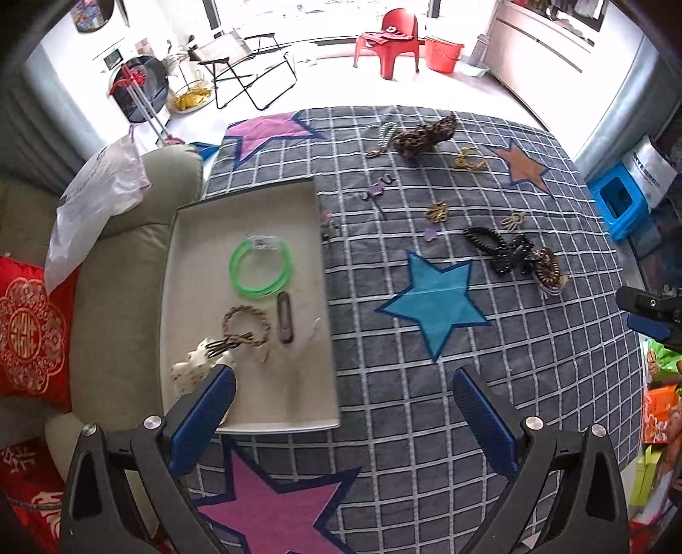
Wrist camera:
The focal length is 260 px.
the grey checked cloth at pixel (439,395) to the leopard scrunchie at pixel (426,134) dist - 35.8 cm
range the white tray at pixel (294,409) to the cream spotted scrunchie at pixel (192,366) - 11.8 cm
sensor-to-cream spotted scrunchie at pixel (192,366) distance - 23.4 cm
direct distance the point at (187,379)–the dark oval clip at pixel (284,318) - 13.1 cm
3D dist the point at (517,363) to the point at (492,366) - 3.9 cm
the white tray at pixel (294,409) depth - 25.7 cm
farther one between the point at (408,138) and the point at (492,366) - the point at (408,138)
